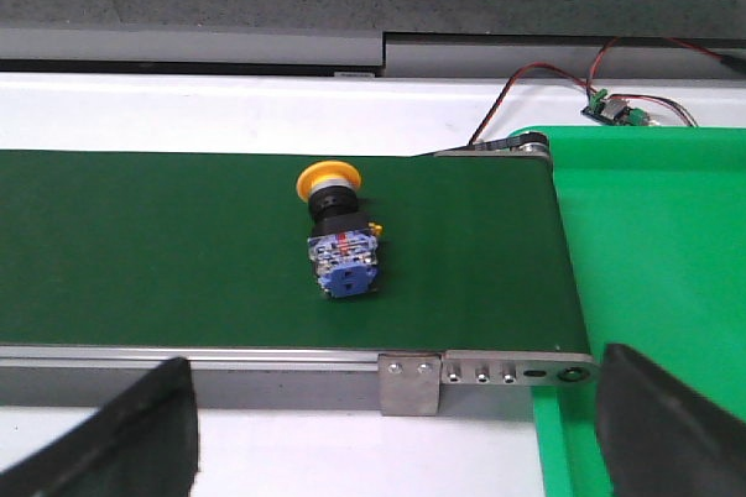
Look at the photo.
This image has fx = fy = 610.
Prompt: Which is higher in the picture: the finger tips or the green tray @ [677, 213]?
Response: The green tray @ [677, 213] is higher in the picture.

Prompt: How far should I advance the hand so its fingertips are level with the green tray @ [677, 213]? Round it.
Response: About 34 centimeters.

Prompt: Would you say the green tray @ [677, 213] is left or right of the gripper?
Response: Right, that's it.

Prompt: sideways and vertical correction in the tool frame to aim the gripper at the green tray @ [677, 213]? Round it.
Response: Move 21 centimeters to the right and 8 centimeters down.

